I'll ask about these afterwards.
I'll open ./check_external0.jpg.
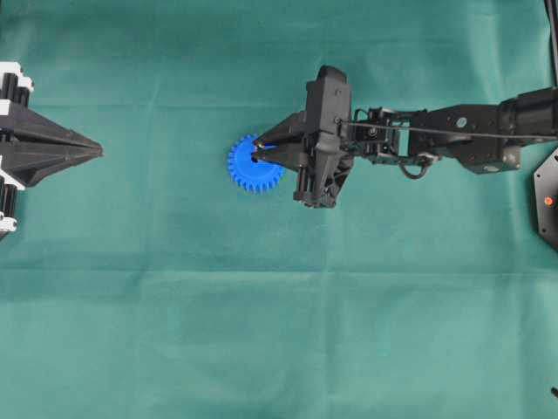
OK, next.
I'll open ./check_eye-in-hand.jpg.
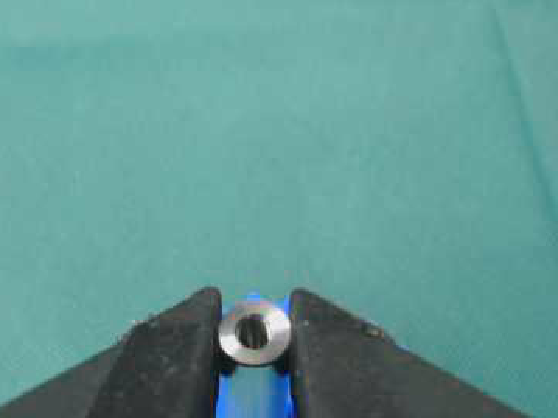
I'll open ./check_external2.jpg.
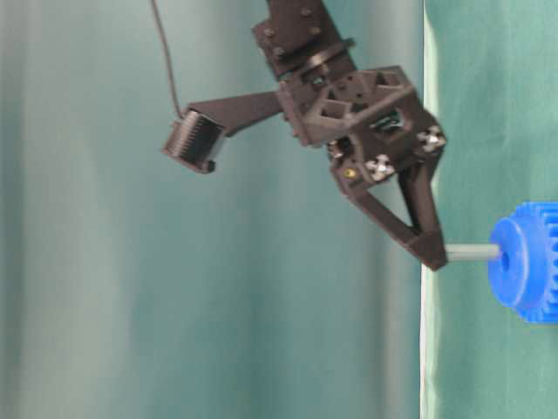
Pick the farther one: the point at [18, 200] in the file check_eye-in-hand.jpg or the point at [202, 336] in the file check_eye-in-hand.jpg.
The point at [18, 200] in the file check_eye-in-hand.jpg
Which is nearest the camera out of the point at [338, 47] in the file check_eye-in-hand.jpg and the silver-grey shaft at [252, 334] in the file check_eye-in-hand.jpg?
The silver-grey shaft at [252, 334] in the file check_eye-in-hand.jpg
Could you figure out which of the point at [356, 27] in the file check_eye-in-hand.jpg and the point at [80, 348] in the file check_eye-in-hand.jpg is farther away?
The point at [356, 27] in the file check_eye-in-hand.jpg
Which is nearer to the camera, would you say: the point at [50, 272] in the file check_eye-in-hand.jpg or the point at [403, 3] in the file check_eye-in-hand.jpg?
The point at [50, 272] in the file check_eye-in-hand.jpg
